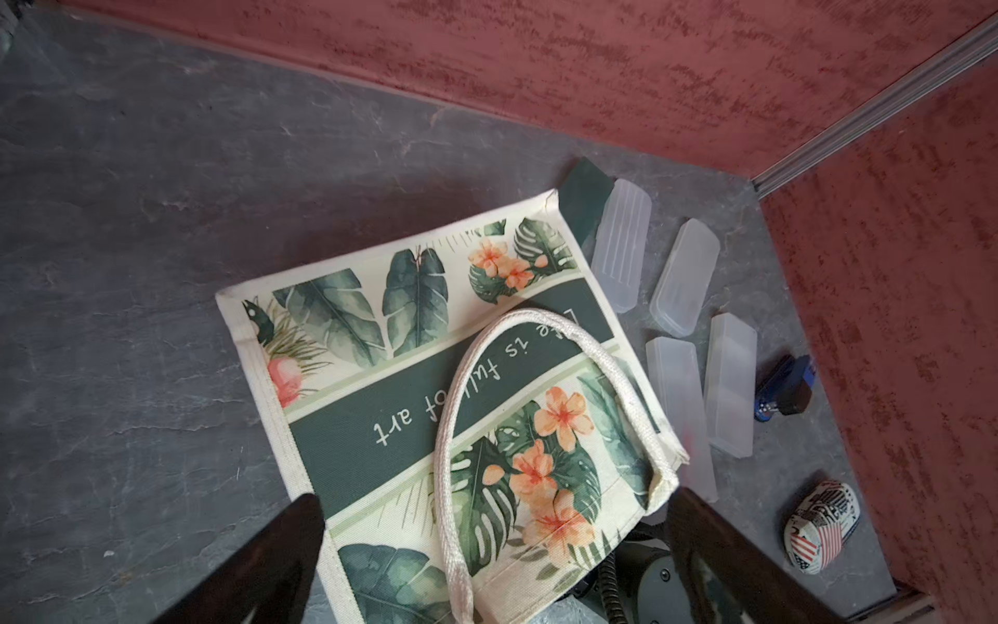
Question: does the gripper need to shift right to line up with the white handle at x=448, y=531
A: No B: Yes
Answer: A

Question: How far do the fingertips need to slide left or right to match up with the canvas bag at x=355, y=330?
A: 10.3 centimetres to the left B: 10.3 centimetres to the right
Answer: A

Question: How far does the hand need to go straight ahead to be even with the canvas bag at x=355, y=330?
A: 2.6 centimetres B: 4.8 centimetres C: 8.8 centimetres D: 16.2 centimetres
Answer: D

